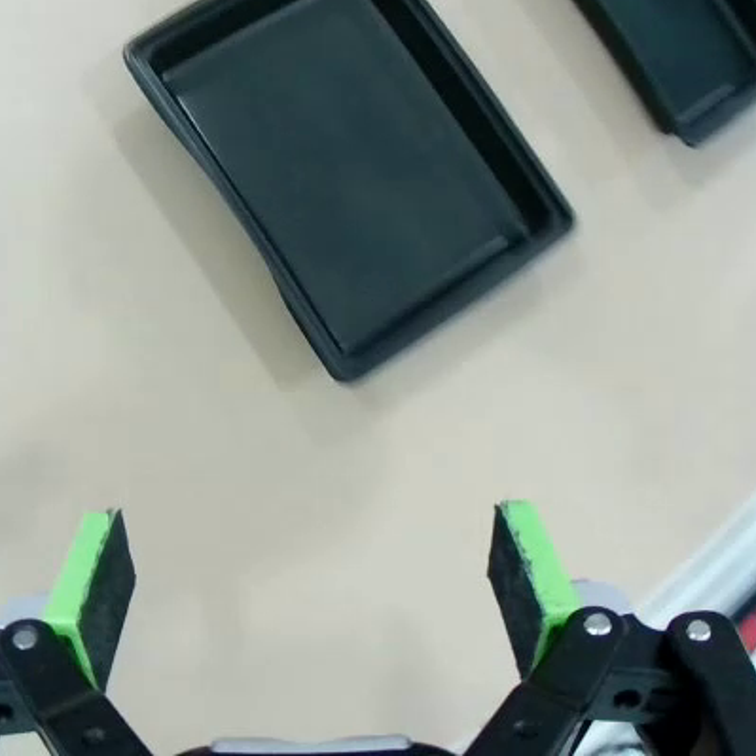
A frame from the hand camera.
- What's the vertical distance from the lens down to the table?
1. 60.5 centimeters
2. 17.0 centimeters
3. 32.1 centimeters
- 3.
